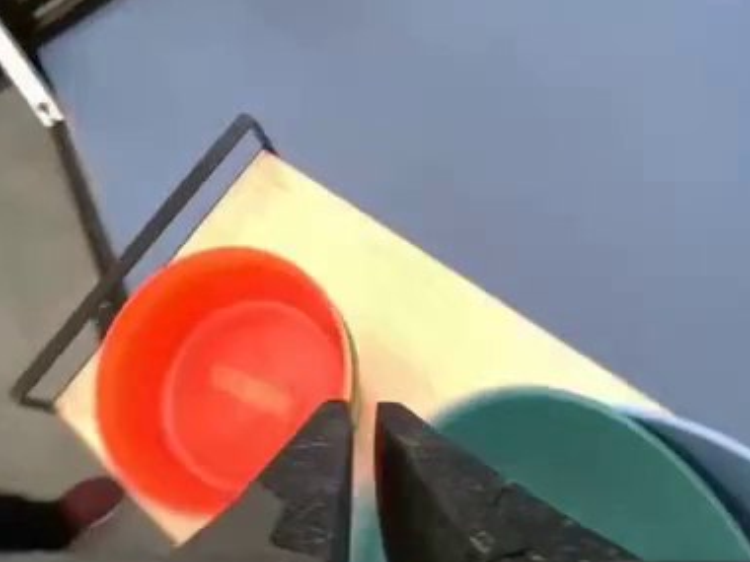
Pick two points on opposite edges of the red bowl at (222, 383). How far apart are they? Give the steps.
Physical size ≈ 11.9 cm
Opposite edges: (111, 466), (310, 278)
Apparent size = √((310 - 111)² + (466 - 278)²) = 274 px
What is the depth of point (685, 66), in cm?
45.8
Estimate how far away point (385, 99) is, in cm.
53.0
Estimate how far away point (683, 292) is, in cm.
41.6
